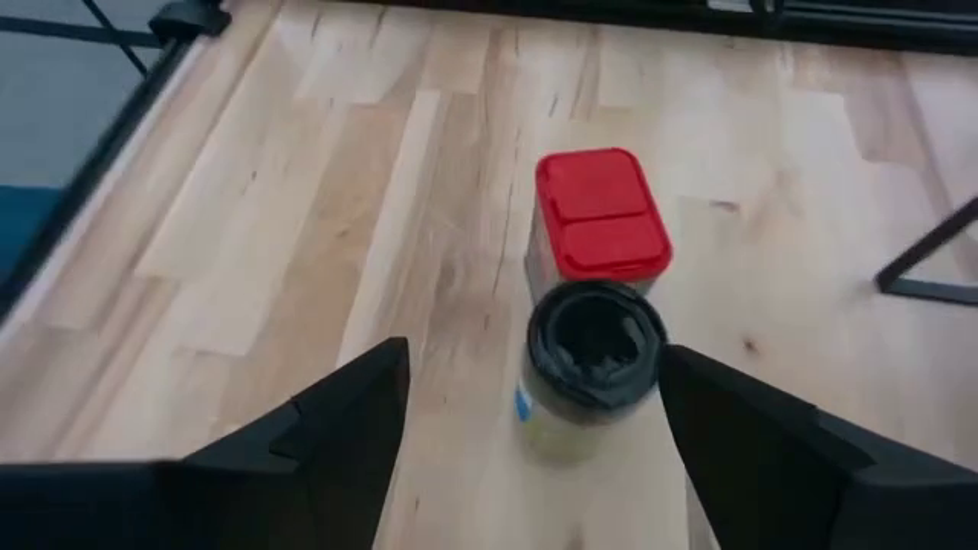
- Give the depth of the dark-capped jar at (595, 359) relative to the camera. (in centimeters)
- approx. 15.0 cm
- Tell me which way, left or right, the TCP should go for the dark-capped jar at (595, 359).
- right
